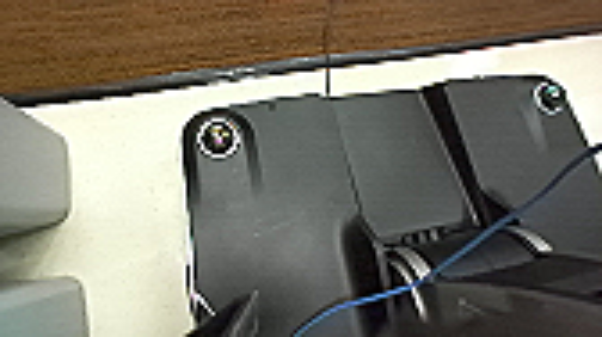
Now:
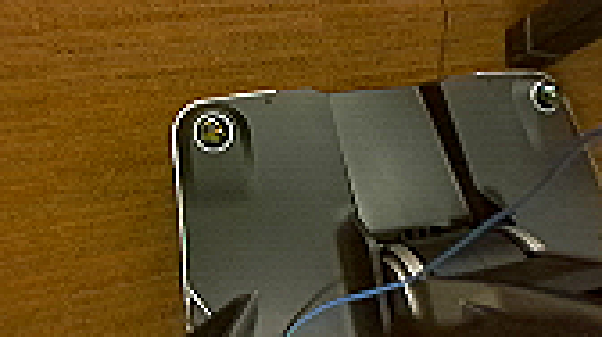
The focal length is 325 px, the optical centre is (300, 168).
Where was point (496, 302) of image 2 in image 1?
[505, 304]
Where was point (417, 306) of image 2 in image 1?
[424, 309]
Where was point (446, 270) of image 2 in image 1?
[453, 273]
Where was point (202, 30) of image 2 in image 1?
[205, 37]
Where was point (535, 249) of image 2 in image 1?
[542, 249]
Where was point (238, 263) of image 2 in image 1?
[244, 267]
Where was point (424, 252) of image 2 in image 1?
[431, 256]
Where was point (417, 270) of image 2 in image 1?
[424, 273]
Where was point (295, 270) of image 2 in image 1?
[301, 274]
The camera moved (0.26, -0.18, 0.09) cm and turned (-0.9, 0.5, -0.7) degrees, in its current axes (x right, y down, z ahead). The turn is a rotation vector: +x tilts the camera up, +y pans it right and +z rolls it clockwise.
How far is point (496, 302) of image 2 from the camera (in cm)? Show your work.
In image 1: (505, 304)
Lens distortion: small
With the camera's turn undone = (505, 304) rotated by (0.9, -0.5, 0.7) degrees = (498, 300)
Parallax in x = 498 - 496 = 2 px, too small to triangulate
Depth by eye ~ 25.5 cm
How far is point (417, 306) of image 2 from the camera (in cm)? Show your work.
In image 1: (424, 309)
Lens distortion: small
With the camera's turn undone = (424, 309) rotated by (0.9, -0.5, 0.7) degrees = (418, 304)
Parallax in y = 304 - 306 = -2 px, too small to triangulate
Depth by eye ~ 32.1 cm
